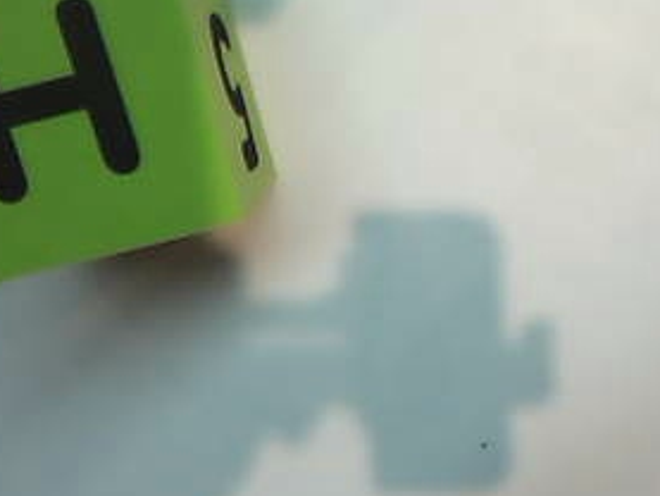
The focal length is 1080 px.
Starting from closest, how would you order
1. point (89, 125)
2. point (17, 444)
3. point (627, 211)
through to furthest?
1. point (89, 125)
2. point (627, 211)
3. point (17, 444)

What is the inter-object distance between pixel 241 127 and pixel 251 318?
0.054 m

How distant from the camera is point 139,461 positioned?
0.838 ft

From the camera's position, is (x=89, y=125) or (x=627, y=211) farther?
(x=627, y=211)

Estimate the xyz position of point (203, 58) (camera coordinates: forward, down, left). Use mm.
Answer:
(189, -33, 22)

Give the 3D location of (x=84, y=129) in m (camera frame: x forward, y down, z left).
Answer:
(0.189, -0.020, 0.042)

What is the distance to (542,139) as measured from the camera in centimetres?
23.3

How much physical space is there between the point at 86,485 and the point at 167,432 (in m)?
0.022

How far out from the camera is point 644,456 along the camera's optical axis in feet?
0.811

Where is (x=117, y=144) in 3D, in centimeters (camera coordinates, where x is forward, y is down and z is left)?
(18.9, -1.8, 3.6)

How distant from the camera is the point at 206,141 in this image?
18.8 cm

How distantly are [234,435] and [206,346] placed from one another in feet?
0.071

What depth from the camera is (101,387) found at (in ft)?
0.828

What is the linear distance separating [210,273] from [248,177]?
0.045m

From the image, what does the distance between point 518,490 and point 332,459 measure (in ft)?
0.143

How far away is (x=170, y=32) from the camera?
184mm

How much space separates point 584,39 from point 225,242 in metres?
0.091

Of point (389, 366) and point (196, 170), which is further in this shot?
point (389, 366)

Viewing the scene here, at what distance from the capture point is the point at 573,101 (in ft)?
0.758

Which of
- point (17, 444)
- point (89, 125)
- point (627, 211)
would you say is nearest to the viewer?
point (89, 125)

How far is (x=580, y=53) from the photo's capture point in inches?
9.00

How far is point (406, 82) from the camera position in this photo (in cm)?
23.3

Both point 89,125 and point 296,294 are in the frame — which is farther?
point 296,294
